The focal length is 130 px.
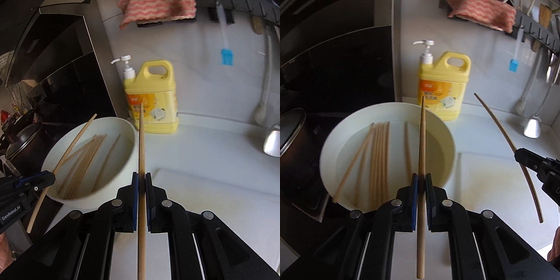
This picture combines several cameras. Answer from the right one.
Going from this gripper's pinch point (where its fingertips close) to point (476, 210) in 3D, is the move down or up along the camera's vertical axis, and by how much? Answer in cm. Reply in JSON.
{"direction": "down", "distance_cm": 10.4}

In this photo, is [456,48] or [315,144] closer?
[315,144]

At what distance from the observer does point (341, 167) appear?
265 millimetres

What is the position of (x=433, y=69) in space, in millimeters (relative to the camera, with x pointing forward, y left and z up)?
(301, -33, 179)

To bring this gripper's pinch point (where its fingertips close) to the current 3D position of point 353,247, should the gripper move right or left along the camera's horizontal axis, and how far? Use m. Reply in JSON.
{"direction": "left", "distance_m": 0.034}

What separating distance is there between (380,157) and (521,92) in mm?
529

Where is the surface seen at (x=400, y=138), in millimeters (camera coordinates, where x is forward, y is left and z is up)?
(333, 48, 4)

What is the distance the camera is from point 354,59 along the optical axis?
292 millimetres

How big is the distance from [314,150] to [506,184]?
18.10 inches

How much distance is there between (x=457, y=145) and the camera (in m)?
0.36

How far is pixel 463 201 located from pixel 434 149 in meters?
0.14

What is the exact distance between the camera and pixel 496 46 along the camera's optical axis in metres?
0.28

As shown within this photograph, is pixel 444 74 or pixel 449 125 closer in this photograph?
pixel 444 74

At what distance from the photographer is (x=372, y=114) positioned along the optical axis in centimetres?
34.9

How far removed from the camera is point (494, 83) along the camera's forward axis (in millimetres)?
377

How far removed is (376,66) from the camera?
30.9cm

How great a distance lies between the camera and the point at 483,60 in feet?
1.07

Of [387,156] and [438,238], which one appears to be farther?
[387,156]

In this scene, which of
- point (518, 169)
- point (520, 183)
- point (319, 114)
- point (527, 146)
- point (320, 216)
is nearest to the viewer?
point (320, 216)

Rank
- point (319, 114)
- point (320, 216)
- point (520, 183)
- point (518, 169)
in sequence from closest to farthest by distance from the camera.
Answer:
point (320, 216) → point (520, 183) → point (518, 169) → point (319, 114)

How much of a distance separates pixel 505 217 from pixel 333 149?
1.396ft

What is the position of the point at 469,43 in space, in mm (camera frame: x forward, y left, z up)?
(299, -147, 290)

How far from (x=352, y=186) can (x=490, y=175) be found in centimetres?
31.5

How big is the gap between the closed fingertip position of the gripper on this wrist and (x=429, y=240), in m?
0.16

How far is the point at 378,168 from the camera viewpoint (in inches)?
10.67

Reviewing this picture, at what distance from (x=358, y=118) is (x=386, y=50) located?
0.654 feet

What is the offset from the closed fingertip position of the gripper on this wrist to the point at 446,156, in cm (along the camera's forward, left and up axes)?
(15.9, -5.8, 0.3)
